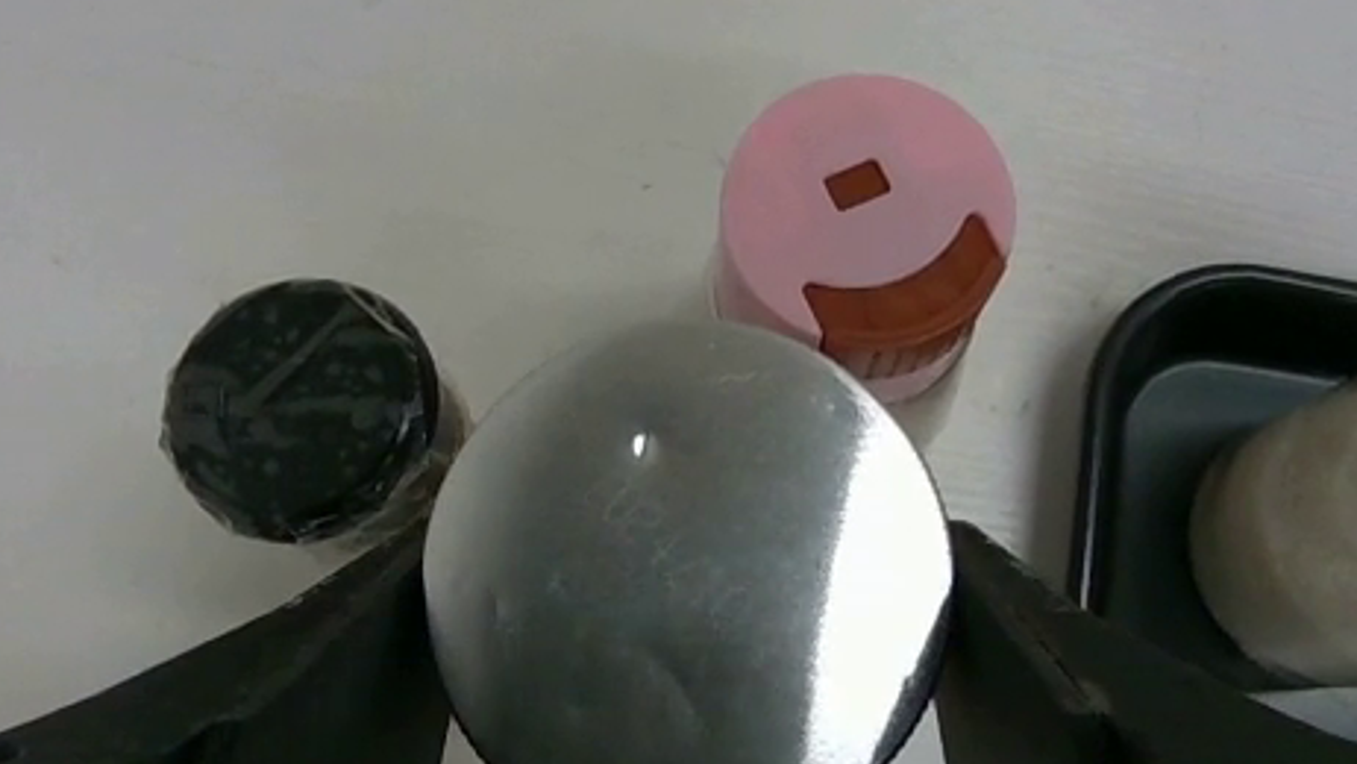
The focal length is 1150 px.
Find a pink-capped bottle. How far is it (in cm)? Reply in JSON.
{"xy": [862, 239], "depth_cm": 17.5}
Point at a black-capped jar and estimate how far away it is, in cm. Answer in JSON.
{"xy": [298, 406], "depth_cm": 16.9}
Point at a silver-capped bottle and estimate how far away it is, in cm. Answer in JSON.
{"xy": [685, 580], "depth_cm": 11.9}
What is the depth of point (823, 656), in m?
0.117
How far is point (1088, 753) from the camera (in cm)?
7.9
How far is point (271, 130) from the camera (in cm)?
29.4
